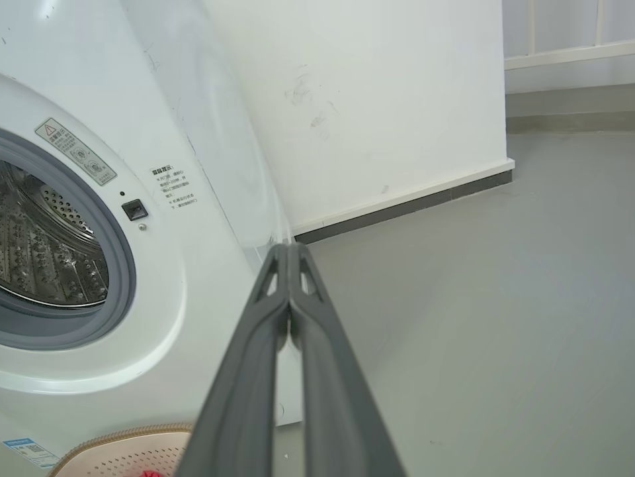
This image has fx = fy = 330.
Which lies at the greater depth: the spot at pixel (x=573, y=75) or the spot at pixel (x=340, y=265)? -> The spot at pixel (x=573, y=75).
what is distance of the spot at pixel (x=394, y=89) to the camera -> 90.4 cm.
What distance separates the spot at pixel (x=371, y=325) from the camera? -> 75.9 cm.
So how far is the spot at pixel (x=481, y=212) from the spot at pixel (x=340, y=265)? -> 43.8 cm.
